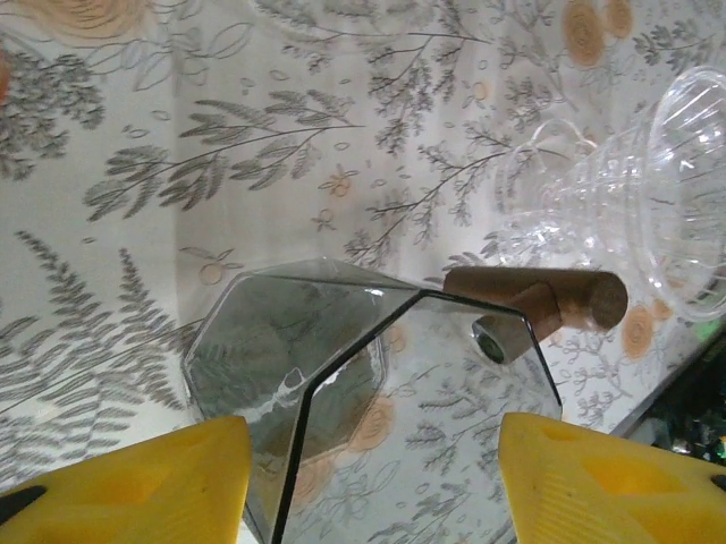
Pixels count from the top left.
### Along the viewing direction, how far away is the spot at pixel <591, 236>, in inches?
Its depth is about 10.9 in.

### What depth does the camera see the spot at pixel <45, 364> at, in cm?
Around 14.0 cm.

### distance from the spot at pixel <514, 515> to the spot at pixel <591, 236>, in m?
Estimated: 0.233 m.

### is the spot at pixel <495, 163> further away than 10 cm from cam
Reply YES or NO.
YES

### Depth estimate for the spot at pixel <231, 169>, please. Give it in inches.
Its depth is about 6.5 in.

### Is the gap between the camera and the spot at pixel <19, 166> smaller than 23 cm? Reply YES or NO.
YES

